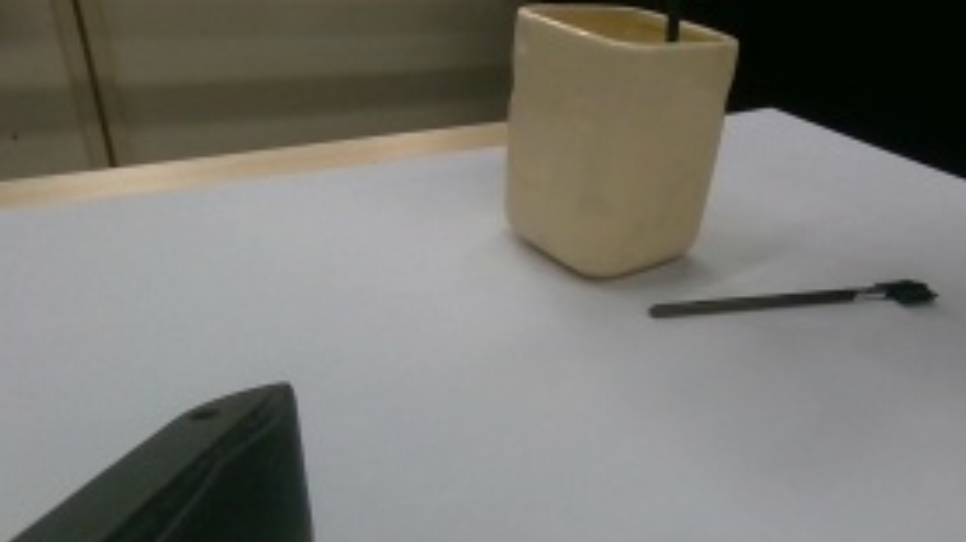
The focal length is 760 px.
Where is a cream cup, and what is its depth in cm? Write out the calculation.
Location: (614, 138)
Edge pixels: (510, 134), (716, 151)
Span in the image = sqrt((716 - 510)**2 + (151 - 134)**2) = 207 px
Physical span ~ 9.7 cm
Distance from the camera = focal length * physical span / span in the image = 760 * 9.7 / 207 = 35.6 cm
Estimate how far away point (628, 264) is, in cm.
36.6
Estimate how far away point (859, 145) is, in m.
0.637
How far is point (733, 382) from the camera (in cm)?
30.9
